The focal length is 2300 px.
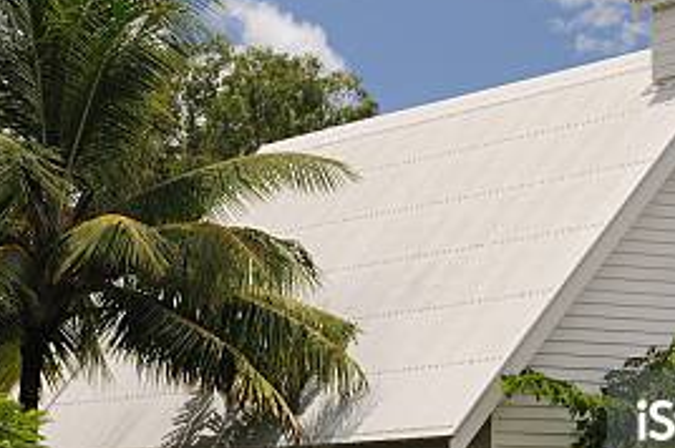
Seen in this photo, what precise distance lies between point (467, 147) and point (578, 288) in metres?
7.07

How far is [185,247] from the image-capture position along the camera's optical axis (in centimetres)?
2895

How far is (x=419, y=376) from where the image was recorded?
29.4m

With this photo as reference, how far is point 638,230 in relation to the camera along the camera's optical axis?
2994cm

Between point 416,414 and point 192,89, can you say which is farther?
point 192,89

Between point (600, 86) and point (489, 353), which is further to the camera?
point (600, 86)

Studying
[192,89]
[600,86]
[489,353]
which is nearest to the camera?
[489,353]

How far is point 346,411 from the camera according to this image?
99.1 ft

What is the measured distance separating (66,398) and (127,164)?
9874 mm

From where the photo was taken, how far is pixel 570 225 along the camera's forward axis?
29.8m

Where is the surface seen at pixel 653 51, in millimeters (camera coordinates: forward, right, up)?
(32109, 4427, 2421)

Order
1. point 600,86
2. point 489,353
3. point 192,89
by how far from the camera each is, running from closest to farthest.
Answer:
point 489,353, point 600,86, point 192,89

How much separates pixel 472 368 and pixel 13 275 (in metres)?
5.83

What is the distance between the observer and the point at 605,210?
2933 centimetres

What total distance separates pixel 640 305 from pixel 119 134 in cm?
712

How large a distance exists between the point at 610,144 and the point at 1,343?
8.55 meters

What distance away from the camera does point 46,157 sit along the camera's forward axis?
2917 centimetres

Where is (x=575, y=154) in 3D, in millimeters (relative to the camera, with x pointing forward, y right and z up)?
(31782, 3296, 962)

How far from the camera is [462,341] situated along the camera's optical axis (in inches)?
1156

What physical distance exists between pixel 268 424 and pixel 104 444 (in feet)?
16.3

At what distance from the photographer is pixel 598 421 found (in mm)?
28425

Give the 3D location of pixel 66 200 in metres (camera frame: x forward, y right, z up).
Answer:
(29.05, -3.38, 0.30)
